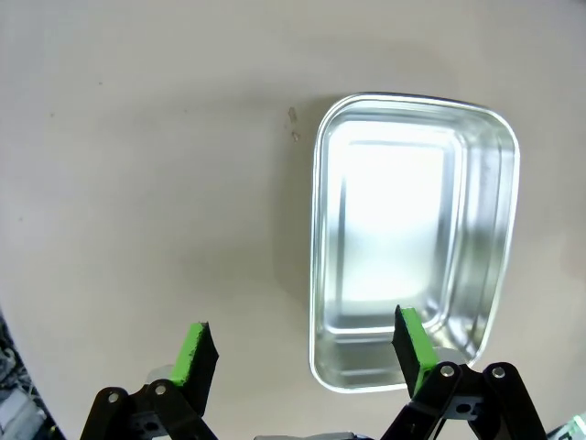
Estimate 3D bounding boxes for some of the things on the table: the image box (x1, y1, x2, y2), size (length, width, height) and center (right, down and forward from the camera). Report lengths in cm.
silver metal tray: [309, 94, 519, 392], [18.4, 12.5, 5.3], [7.5, 1.7, 20.9] cm

